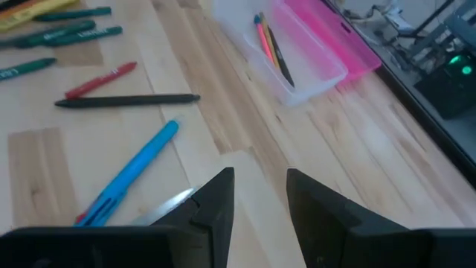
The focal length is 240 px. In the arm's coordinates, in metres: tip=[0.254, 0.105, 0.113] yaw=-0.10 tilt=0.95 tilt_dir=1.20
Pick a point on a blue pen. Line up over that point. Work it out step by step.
Blue pen: at (94, 218)
Spot straight below the gripper: (198, 229)
Error right in the image ≈ -0.084 m
Error up in the image ≈ 0.001 m
Image right, in the arm's axes = (cos(yaw), sin(yaw)) = (cos(-0.10), sin(-0.10)) = (0.995, -0.100)
Image up, in the arm's axes = (-sin(yaw), cos(yaw)) = (0.100, 0.995)
Move = error right × image right + error up × image up = -0.084 × (0.995, -0.100) + 0.001 × (0.100, 0.995) = (-0.083, 0.009) m
New position = tip + move = (0.254, 0.105) + (-0.083, 0.009) = (0.171, 0.114) m
Length of the move = √((-0.083)² + 0.009²) = 0.083 m
Lined up already (within 0.02 m)? 0.083 ≥ 0.02, so no
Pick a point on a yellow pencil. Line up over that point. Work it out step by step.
Yellow pencil: at (24, 15)
Spot straight below the gripper: (198, 229)
Error right in the image ≈ -0.219 m
Error up in the image ≈ 0.217 m
Image right, in the arm's axes = (cos(yaw), sin(yaw)) = (cos(-0.10), sin(-0.10)) = (0.995, -0.100)
Image up, in the arm's axes = (-sin(yaw), cos(yaw)) = (0.100, 0.995)
Move = error right × image right + error up × image up = -0.219 × (0.995, -0.100) + 0.217 × (0.100, 0.995) = (-0.196, 0.238) m
New position = tip + move = (0.254, 0.105) + (-0.196, 0.238) = (0.058, 0.343) m
Length of the move = √((-0.196)² + 0.238²) = 0.308 m
Lined up already (within 0.02 m)? 0.308 ≥ 0.02, so no
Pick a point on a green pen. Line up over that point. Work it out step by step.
Green pen: at (88, 36)
Spot straight below the gripper: (198, 229)
Error right in the image ≈ -0.152 m
Error up in the image ≈ 0.208 m
Image right, in the arm's axes = (cos(yaw), sin(yaw)) = (cos(-0.10), sin(-0.10)) = (0.995, -0.100)
Image up, in the arm's axes = (-sin(yaw), cos(yaw)) = (0.100, 0.995)
Move = error right × image right + error up × image up = -0.152 × (0.995, -0.100) + 0.208 × (0.100, 0.995) = (-0.130, 0.222) m
New position = tip + move = (0.254, 0.105) + (-0.130, 0.222) = (0.124, 0.327) m
Length of the move = √((-0.130)² + 0.222²) = 0.257 m
Lined up already (within 0.02 m)? 0.257 ≥ 0.02, so no
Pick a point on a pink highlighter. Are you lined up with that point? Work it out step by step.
Pink highlighter: at (260, 32)
Spot straight below the gripper: (198, 229)
Error right in the image ≈ 0.077 m
Error up in the image ≈ 0.315 m
Image right, in the arm's axes = (cos(yaw), sin(yaw)) = (cos(-0.10), sin(-0.10)) = (0.995, -0.100)
Image up, in the arm's axes = (-sin(yaw), cos(yaw)) = (0.100, 0.995)
Move = error right × image right + error up × image up = 0.077 × (0.995, -0.100) + 0.315 × (0.100, 0.995) = (0.108, 0.306) m
New position = tip + move = (0.254, 0.105) + (0.108, 0.306) = (0.362, 0.411) m
Length of the move = √(0.108² + 0.306²) = 0.324 m
Lined up (within 0.02 m)? 0.324 ≥ 0.02, so no
